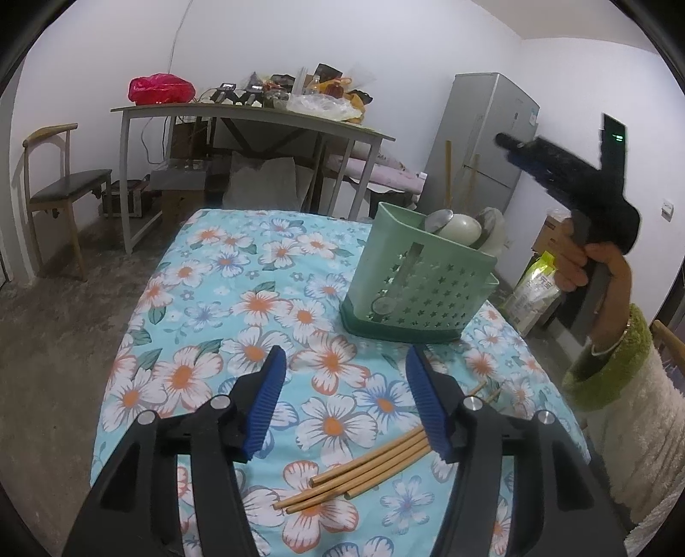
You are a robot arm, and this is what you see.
The green perforated utensil holder at (422,291) or the grey table at (257,113): which one is nearer the camera?
green perforated utensil holder

what is distance between the spot at (513,232) and the grey table at (257,113)
I need it in cm. Number only.
216.0

For the log: distance between the spot at (347,132) and the flowered tablecloth at (239,300), in cm? Number only.
85.3

Looking at this photo, what's the depth of the fridge at (483,137), in cm? Number only.
152.6

what's the real distance the spot at (247,229) to the green perforated utensil holder at (422,291)
I need it in cm. Number only.
29.8

what is distance of the spot at (316,153) to the camera
I need it in cm. Number only.
164.4

Is the spot at (513,232) more remote from the camera than the flowered tablecloth at (239,300)?
yes

